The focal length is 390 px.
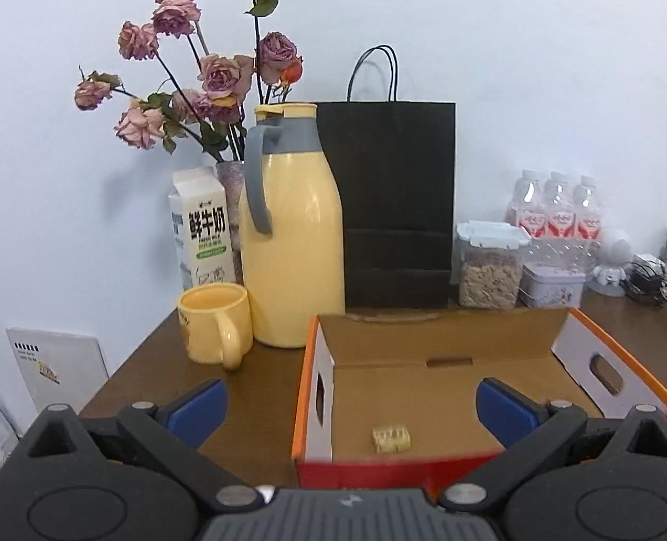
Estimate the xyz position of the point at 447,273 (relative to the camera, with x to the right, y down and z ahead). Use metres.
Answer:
(0.182, 0.004, 0.610)

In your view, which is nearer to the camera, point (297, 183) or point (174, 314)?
point (297, 183)

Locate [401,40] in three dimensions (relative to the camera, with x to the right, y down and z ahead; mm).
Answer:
(116, -413, 607)

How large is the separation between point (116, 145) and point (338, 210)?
1.789 ft

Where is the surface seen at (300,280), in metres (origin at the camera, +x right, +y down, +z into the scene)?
(-0.041, 0.012, 0.491)

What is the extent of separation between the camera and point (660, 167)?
0.607 metres

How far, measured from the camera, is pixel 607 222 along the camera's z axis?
0.663 metres

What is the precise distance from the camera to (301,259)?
1.591ft

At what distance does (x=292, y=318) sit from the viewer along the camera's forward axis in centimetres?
50.3

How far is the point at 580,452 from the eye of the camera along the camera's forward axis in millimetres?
76

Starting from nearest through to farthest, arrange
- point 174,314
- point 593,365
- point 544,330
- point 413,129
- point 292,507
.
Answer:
point 292,507 → point 593,365 → point 544,330 → point 413,129 → point 174,314

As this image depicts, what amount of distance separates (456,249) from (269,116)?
374mm

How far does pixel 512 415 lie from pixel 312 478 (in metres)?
0.176

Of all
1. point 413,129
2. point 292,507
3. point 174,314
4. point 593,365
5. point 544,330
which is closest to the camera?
point 292,507

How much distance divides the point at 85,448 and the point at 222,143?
581mm

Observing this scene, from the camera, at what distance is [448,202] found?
0.575 metres

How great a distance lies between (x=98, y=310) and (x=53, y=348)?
0.846ft

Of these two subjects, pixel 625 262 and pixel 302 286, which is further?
pixel 625 262

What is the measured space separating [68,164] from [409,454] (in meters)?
0.902

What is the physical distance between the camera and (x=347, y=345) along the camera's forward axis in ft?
1.500

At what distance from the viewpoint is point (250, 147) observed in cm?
40.7

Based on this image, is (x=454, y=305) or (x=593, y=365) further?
(x=454, y=305)

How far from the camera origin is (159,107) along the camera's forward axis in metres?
0.490
